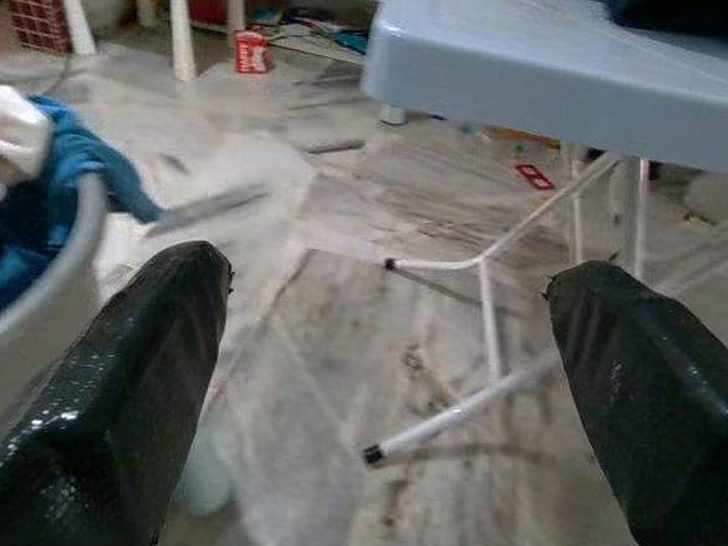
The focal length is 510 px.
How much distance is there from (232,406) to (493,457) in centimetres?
47.8

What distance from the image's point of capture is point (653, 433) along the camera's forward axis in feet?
0.224

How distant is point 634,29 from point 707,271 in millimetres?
411

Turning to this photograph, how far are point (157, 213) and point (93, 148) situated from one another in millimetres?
80

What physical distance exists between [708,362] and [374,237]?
4.220ft

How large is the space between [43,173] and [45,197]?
18mm

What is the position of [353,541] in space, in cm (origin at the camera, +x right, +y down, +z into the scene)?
(-1.5, 41.6, 79.5)

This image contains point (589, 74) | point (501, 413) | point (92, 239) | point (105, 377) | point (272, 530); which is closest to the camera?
point (105, 377)

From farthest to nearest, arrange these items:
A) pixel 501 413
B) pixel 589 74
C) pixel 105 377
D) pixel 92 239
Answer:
1. pixel 501 413
2. pixel 92 239
3. pixel 589 74
4. pixel 105 377

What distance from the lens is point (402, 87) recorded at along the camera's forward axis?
0.974 feet

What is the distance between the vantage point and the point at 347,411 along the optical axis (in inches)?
37.57

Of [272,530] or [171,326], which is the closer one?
[171,326]

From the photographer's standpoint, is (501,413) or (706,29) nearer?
(706,29)

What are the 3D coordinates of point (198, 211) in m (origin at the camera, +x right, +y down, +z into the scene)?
(-0.420, -0.156, 1.317)

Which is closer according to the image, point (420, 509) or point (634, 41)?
point (634, 41)

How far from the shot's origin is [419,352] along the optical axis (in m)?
1.086

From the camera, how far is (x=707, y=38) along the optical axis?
1.241ft

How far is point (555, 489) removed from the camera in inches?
35.43

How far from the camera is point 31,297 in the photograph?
292 mm

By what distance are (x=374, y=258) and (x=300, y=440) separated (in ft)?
1.719

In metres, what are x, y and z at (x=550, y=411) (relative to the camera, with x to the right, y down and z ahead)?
(0.371, 0.276, 1.021)

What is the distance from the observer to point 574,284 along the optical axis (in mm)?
94

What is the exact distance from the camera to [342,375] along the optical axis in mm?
1013
